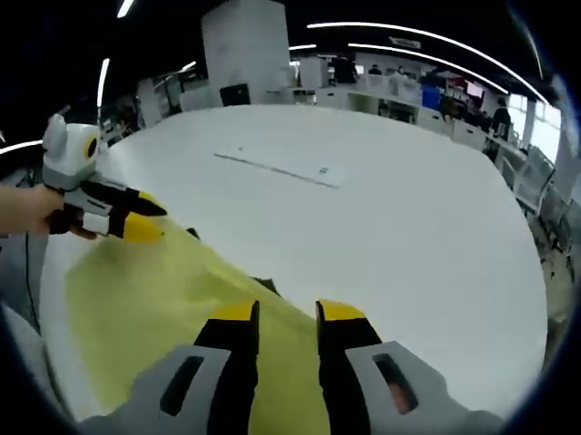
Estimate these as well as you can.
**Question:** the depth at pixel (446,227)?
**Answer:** 18.8 centimeters

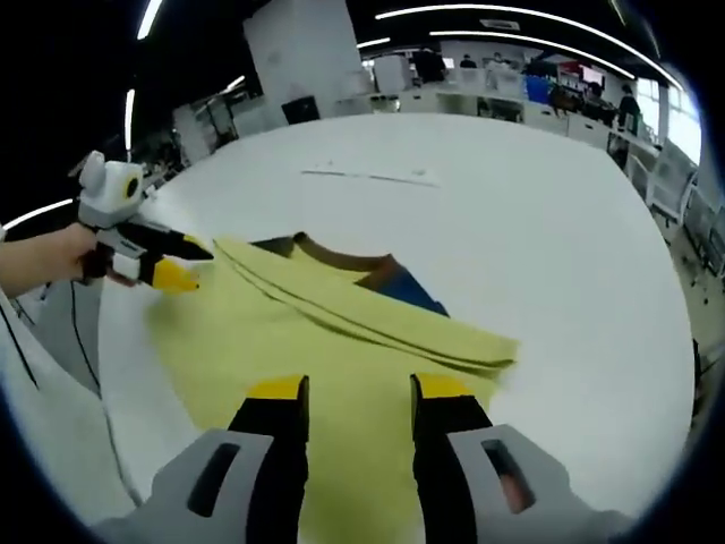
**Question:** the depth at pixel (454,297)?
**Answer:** 18.4 centimeters

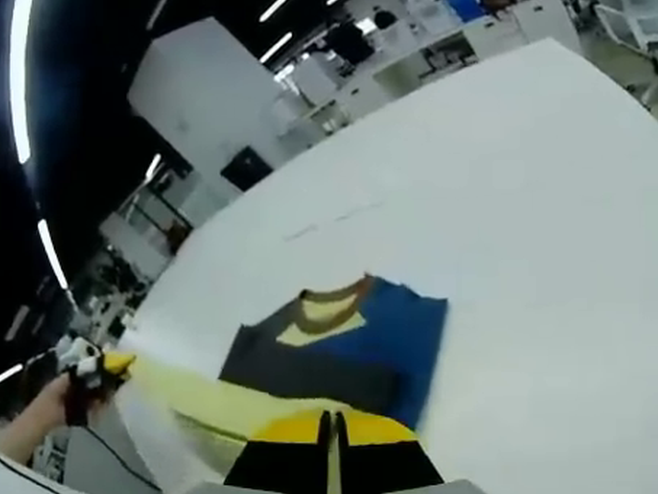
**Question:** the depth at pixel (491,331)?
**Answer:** 22.2 centimeters

